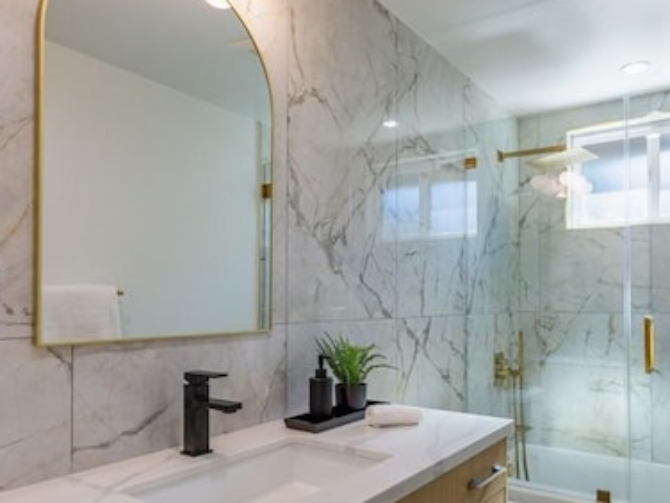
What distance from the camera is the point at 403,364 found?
211 cm

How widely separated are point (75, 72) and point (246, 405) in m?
0.90

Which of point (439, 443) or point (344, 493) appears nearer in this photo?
point (344, 493)

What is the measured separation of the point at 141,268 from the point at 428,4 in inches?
62.3

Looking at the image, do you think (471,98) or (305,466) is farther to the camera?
(471,98)

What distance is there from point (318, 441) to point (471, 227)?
1771mm

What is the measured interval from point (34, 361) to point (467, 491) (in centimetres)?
103

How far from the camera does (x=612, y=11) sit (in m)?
2.12

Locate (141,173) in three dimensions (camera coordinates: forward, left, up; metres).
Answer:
(1.31, 0.45, 0.18)

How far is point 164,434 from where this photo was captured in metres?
1.27

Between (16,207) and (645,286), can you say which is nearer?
(16,207)

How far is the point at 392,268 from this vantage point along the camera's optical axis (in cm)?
211

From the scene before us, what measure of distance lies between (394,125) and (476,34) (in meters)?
0.63

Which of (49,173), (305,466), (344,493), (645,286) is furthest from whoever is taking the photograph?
(645,286)

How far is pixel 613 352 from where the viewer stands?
2893 mm

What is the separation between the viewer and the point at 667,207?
2857mm

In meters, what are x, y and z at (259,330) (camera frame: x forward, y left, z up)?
(1.52, 0.21, -0.23)

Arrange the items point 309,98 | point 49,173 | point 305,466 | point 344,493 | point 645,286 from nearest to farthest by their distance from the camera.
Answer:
point 344,493, point 49,173, point 305,466, point 309,98, point 645,286

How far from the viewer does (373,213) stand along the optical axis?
2028mm

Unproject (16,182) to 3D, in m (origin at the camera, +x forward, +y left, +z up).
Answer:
(1.08, 0.60, 0.13)

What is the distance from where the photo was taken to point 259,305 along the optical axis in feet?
5.04

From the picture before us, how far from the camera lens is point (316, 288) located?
1731 millimetres

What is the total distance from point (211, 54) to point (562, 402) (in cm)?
269
